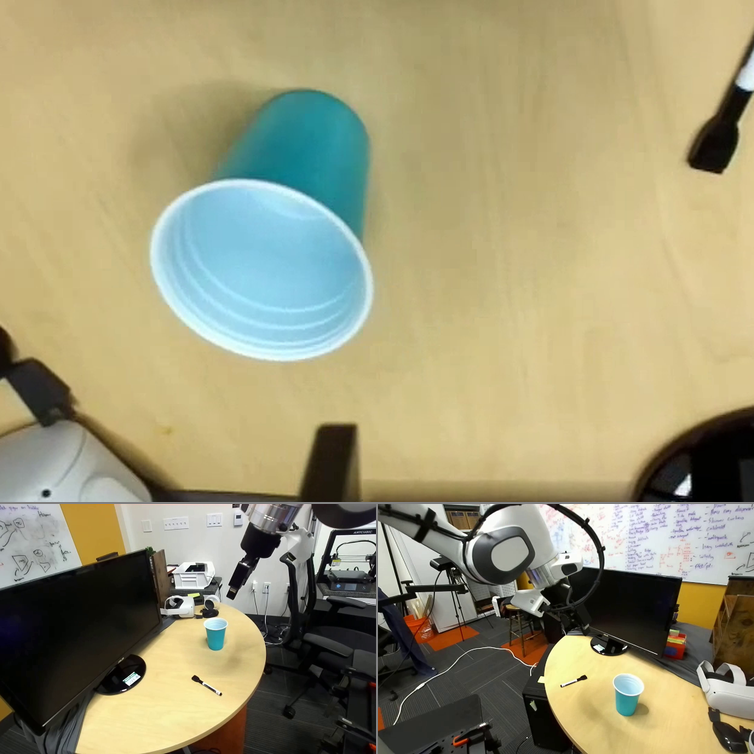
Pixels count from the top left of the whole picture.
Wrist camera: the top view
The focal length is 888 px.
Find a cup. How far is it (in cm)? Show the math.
Position in the image: (306, 156)
Edge pixels: (256, 112), (263, 359)
Apparent size = √((263 - 256)² + (359 - 112)²) = 247 px
Actual size ≈ 11.8 cm
Distance = focal length × actual size / apparent size = 888 × 11.8 / 247 = 42.4 cm
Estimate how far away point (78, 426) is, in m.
0.645
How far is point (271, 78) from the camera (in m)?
0.446
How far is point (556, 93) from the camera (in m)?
0.438
